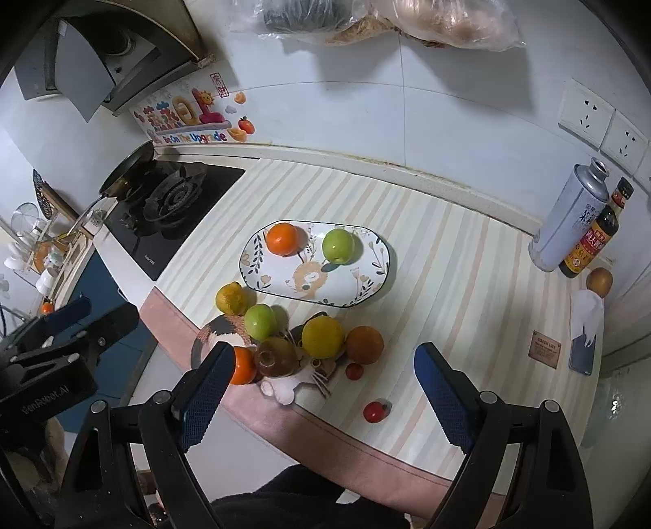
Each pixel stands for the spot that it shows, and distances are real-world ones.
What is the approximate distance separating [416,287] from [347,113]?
1.191ft

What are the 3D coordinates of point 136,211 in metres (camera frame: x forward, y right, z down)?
(0.745, -0.717, -0.251)

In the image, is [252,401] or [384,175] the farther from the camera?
[384,175]

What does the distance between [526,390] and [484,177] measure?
15.24 inches

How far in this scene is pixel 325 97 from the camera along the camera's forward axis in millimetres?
414

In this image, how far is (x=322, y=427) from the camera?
0.33 meters

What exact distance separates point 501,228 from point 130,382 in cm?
198.2

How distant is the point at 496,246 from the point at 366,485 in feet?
1.55

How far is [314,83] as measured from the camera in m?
0.39

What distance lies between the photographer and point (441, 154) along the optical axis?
1.315 ft

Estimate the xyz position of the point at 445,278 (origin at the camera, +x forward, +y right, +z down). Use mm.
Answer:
(399, 209, 2)

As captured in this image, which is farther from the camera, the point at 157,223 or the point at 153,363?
the point at 153,363

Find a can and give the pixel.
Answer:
[570,220]

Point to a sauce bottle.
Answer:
(596,232)

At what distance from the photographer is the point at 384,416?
0.31 m

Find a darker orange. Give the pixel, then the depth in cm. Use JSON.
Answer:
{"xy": [364, 344], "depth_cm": 33.1}

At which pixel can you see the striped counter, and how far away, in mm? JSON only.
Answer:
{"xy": [468, 285], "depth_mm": 383}

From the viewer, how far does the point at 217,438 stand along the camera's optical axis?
1.04 metres

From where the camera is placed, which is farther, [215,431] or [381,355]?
[215,431]

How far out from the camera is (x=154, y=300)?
515 mm

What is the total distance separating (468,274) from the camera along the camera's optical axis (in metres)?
0.39
